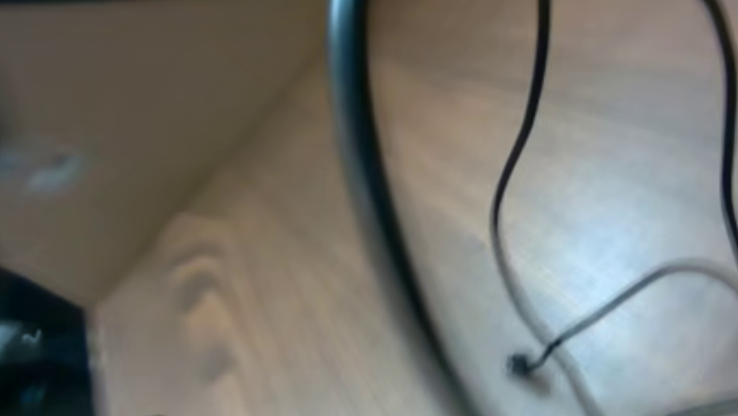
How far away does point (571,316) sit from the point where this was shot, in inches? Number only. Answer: 13.0
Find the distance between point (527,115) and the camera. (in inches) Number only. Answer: 17.9
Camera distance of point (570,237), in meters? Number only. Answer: 0.362
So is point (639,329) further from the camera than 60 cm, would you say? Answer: No.
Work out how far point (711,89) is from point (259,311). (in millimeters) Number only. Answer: 422
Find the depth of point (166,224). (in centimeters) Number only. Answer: 78.9
